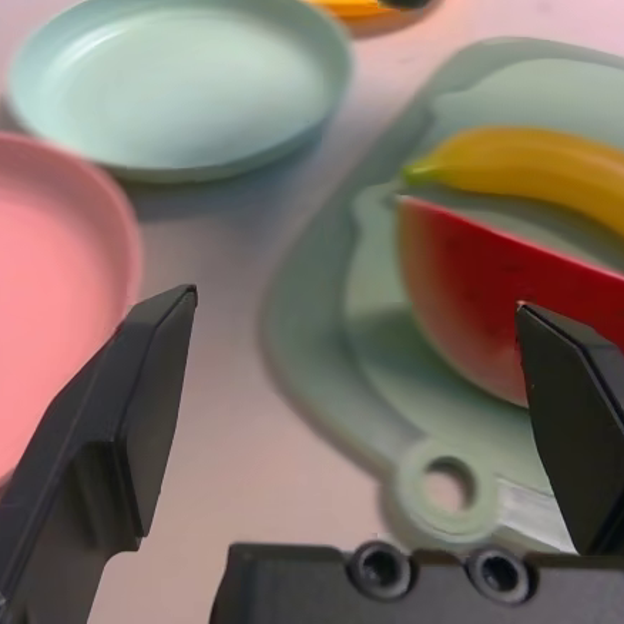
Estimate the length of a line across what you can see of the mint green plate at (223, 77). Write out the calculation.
Real size ≈ 19.6 cm
Edges: (8, 90), (351, 70)
Size in pixels = √((351 - 8)² + (90 - 70)²) = 344 px
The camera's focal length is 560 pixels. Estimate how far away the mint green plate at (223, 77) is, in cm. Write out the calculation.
Distance = focal length × real size / size in pixels = 560 × 19.6 / 344 = 31.9 cm
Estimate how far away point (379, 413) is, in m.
0.22
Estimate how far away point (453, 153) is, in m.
0.28
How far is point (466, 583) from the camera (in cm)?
5.8
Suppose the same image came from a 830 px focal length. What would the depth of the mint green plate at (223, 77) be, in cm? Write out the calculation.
Distance = focal length × real size / size in pixels = 830 × 19.6 / 344 = 47.3 cm
